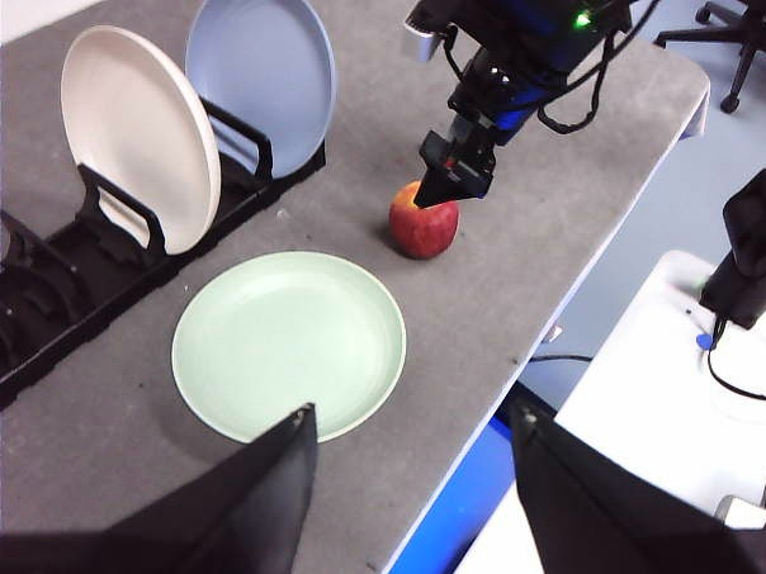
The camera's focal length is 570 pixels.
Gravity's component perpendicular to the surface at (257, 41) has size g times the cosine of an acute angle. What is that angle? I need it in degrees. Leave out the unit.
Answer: 54
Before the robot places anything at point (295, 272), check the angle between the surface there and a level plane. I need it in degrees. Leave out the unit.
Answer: 34
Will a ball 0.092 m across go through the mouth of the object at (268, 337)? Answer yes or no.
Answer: yes
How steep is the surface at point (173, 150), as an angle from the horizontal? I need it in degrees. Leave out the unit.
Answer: 67
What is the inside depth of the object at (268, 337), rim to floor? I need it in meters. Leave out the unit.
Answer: 0.018
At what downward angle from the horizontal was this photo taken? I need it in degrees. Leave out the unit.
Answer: 55
